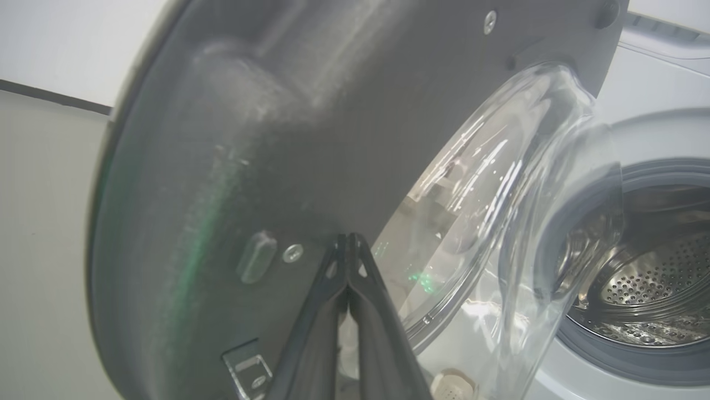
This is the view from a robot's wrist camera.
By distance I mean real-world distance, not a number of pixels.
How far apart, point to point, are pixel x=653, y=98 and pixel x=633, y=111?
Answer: 1.0 inches
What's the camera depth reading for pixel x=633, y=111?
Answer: 12.6 inches
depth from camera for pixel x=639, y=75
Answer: 12.3 inches
